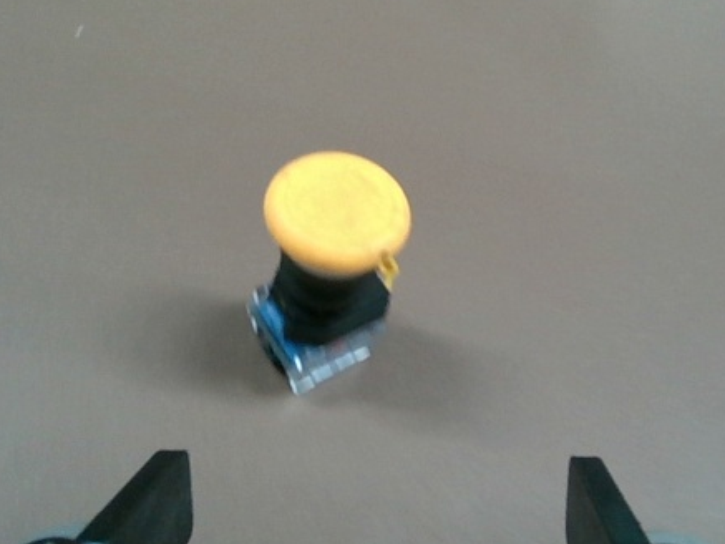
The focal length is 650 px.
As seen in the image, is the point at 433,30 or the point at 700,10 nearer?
the point at 433,30

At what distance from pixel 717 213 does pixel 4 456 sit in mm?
306

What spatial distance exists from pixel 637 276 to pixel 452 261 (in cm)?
8.4

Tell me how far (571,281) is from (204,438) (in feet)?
0.51

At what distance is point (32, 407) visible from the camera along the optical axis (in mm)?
202

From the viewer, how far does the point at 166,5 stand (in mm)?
319

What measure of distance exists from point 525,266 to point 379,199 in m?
0.12

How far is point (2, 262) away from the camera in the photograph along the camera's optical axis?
0.23 m

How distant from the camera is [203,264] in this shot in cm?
23.9

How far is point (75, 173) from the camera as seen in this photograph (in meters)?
0.25

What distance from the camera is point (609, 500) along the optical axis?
130 millimetres

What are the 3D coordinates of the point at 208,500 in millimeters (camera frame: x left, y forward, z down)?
(45, 194, 67)

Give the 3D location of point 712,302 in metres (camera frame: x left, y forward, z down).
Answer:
(-0.152, 0.266, 0.013)

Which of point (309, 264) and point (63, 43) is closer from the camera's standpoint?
point (309, 264)

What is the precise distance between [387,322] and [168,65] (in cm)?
15.8

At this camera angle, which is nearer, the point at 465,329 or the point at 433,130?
the point at 465,329

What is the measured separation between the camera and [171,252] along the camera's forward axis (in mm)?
240

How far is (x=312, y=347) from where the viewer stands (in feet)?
0.66

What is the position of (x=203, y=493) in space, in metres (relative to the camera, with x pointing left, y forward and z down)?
(0.047, 0.195, 0.066)

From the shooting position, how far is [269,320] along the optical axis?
20.2 centimetres

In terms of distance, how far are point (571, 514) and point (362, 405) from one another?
88mm

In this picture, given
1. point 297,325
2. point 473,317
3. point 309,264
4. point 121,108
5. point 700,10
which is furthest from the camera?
point 700,10

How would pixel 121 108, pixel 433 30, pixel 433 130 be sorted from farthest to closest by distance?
1. pixel 433 30
2. pixel 433 130
3. pixel 121 108
